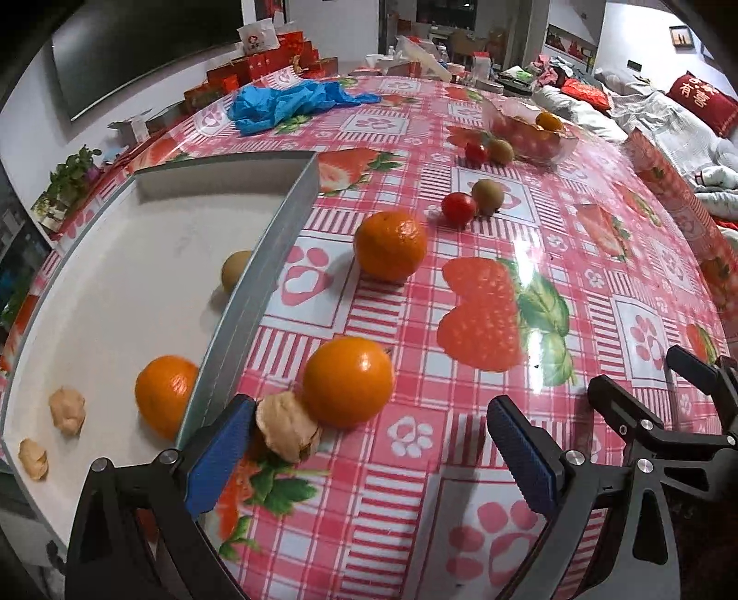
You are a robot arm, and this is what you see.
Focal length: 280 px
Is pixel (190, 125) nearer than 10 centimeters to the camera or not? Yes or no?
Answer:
No
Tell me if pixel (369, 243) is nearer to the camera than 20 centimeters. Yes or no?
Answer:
Yes
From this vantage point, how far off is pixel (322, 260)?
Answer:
Approximately 16.4 centimeters
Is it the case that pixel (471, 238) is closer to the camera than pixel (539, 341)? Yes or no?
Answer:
No
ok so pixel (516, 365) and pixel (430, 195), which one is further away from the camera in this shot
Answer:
Pixel (430, 195)
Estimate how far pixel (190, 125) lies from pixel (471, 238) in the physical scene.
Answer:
Approximately 37.5 centimeters
